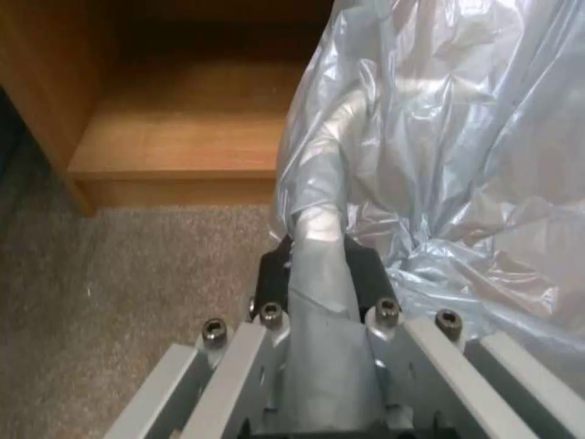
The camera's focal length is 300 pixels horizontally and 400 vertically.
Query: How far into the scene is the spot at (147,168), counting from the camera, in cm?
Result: It's roughly 38.7 cm from the lens.
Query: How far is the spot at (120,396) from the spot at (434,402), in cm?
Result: I'd say 35.2 cm.
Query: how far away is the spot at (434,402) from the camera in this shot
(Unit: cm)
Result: I'd say 7.6 cm.
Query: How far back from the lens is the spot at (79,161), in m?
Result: Somewhere near 0.385 m.
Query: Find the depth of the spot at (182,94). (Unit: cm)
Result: Roughly 45.3 cm.
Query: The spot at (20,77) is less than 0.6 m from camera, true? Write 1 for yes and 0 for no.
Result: 1
